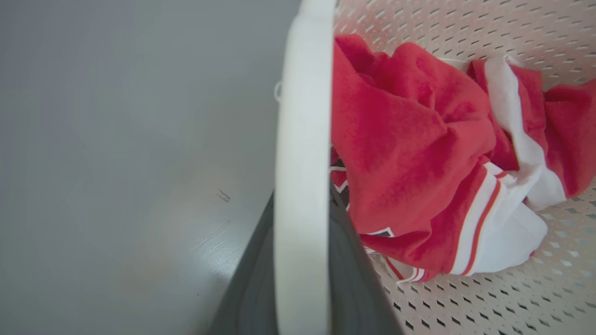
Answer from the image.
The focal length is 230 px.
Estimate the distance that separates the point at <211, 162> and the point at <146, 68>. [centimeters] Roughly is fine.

10 cm

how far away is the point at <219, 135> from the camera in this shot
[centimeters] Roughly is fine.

21 cm

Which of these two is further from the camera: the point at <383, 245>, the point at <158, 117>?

the point at <158, 117>

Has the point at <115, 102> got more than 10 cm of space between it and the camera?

yes

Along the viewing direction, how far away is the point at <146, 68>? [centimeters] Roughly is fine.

20 cm

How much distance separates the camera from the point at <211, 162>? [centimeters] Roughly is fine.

22 cm

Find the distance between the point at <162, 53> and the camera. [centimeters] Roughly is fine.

20 cm

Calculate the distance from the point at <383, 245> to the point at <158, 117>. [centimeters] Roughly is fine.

21 cm

